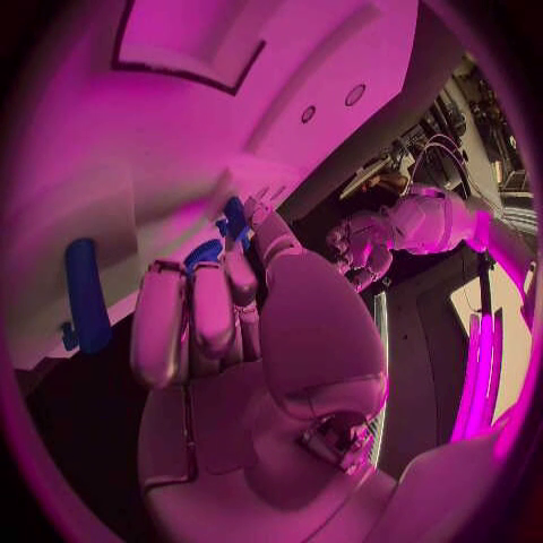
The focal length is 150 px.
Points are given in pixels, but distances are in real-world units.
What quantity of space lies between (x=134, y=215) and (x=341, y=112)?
0.178m

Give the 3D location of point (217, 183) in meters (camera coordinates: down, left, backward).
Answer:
(-0.053, 0.038, -0.105)

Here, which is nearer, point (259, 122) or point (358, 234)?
point (259, 122)

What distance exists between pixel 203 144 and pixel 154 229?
6.1 centimetres

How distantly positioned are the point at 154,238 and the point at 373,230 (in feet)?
1.053

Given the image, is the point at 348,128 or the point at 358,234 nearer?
the point at 348,128

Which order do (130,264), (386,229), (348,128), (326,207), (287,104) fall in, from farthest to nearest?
(326,207), (386,229), (348,128), (130,264), (287,104)

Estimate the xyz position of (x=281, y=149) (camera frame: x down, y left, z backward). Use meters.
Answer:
(-0.083, -0.012, -0.114)

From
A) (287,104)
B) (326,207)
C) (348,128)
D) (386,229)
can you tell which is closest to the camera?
(287,104)

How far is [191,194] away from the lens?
9.4 centimetres

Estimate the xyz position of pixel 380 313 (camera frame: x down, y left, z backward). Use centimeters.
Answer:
(56.9, -188.6, -208.1)

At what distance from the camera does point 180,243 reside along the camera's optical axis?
141 mm

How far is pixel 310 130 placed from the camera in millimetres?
108

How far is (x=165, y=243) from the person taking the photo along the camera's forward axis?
0.118m

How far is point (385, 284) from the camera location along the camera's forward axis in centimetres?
222.6

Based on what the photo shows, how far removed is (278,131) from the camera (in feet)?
0.297

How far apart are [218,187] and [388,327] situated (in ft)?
8.957

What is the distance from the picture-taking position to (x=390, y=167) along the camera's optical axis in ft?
3.205

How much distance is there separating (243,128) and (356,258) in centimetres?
26.5

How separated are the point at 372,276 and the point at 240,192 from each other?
0.229 meters

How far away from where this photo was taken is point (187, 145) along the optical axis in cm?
6.0

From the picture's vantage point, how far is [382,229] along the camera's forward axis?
0.752 ft

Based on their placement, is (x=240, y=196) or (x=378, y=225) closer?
(x=240, y=196)
